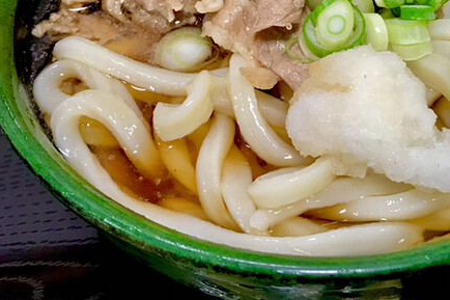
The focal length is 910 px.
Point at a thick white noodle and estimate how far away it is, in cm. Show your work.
Pixel: (218, 234)
Endpoints: (59, 150), (417, 243)
Span in the image = √((417 - 59)² + (243 - 150)²) = 370 px
Physical span ≈ 9.9 cm
Distance from the camera = focal length × physical span / span in the image = 910 × 9.9 / 370 = 24.3 cm
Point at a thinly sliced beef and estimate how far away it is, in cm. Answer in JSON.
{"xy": [264, 22], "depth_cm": 27.2}
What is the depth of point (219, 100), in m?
0.271
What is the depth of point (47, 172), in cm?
23.1
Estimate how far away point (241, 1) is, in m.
0.280
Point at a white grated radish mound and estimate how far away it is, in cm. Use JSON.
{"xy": [373, 120], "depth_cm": 24.0}
